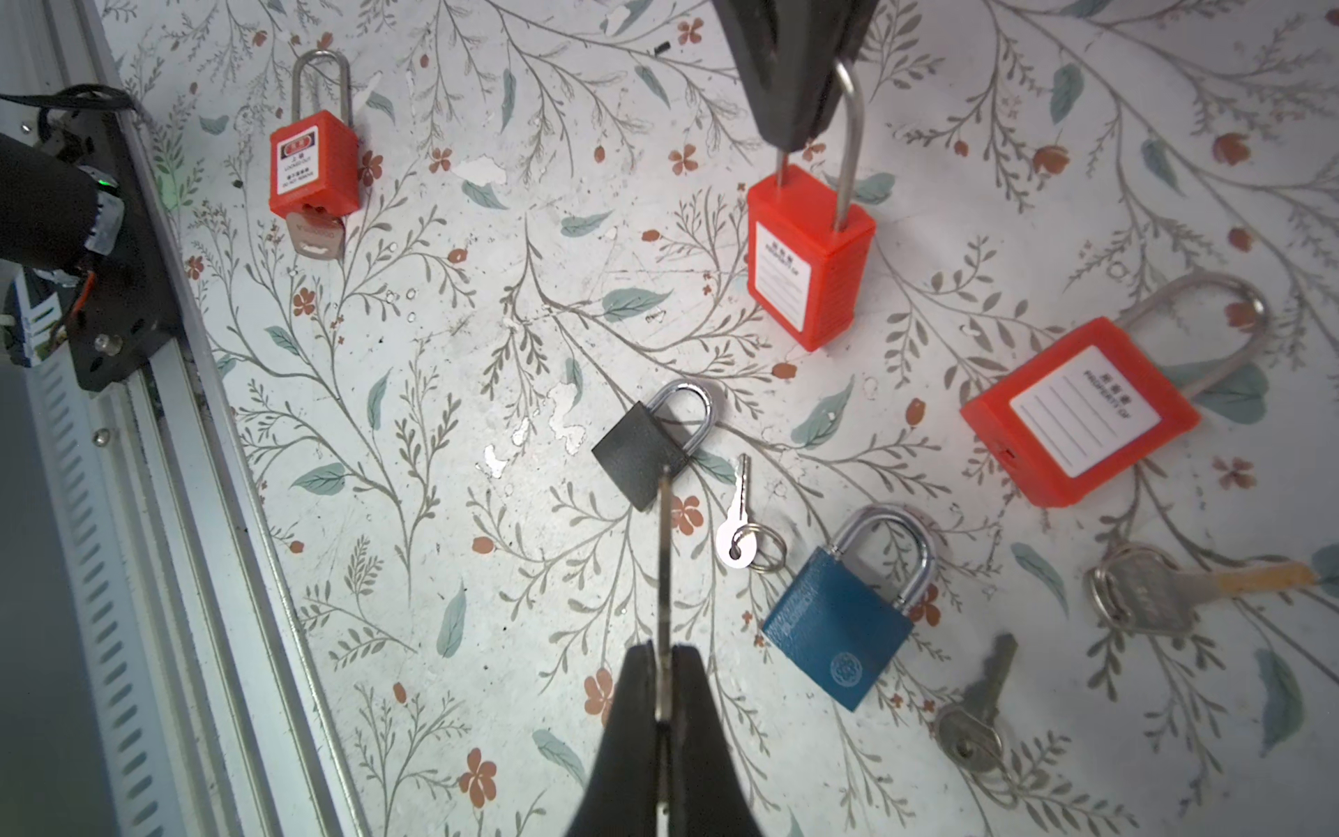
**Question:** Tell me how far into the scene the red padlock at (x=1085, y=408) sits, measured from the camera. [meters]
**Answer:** 0.144

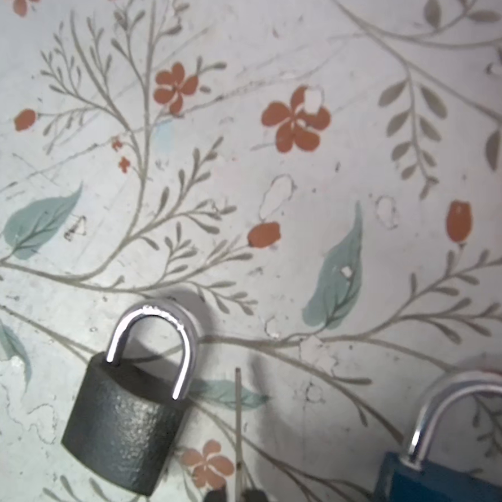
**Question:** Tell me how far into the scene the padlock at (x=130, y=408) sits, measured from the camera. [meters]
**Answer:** 0.105

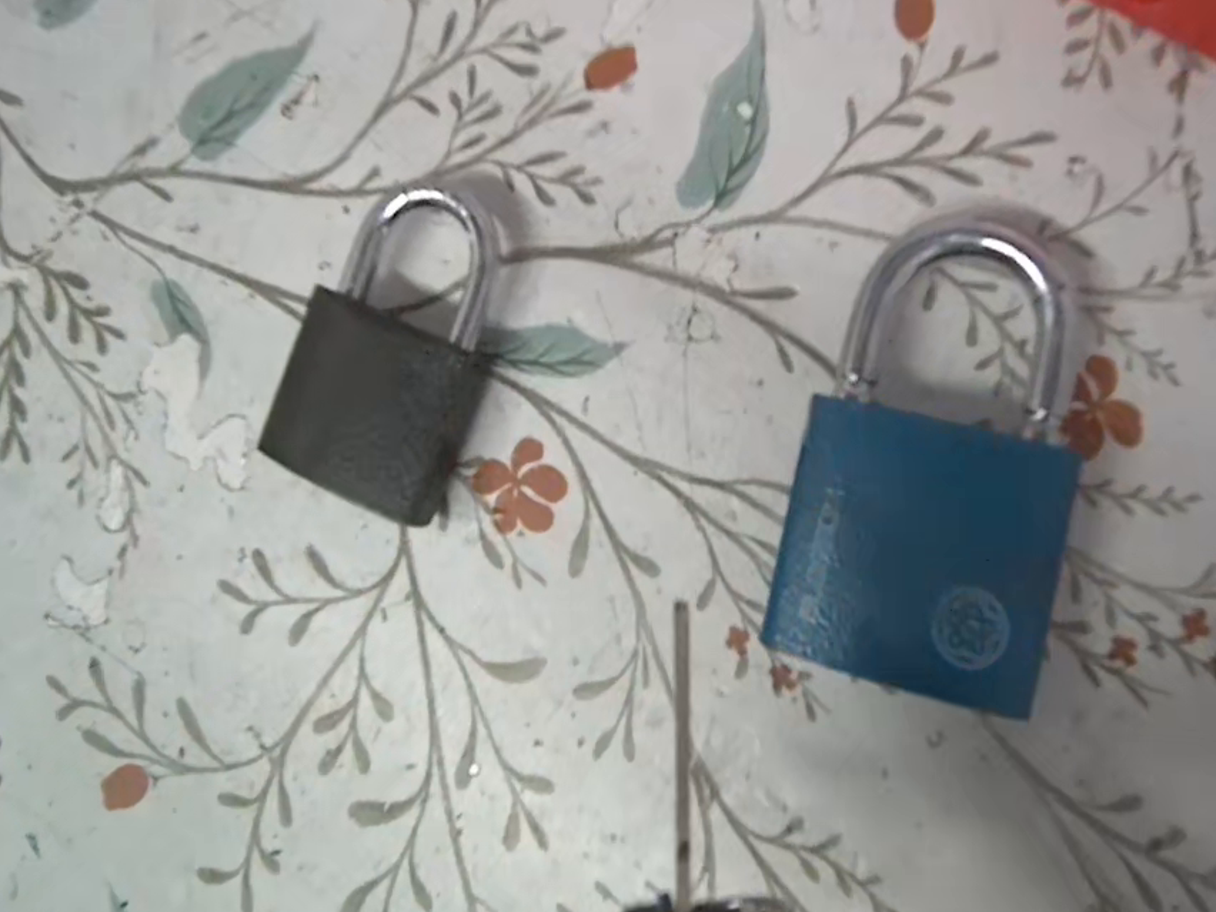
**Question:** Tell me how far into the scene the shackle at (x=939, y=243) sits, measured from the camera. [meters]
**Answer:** 0.138

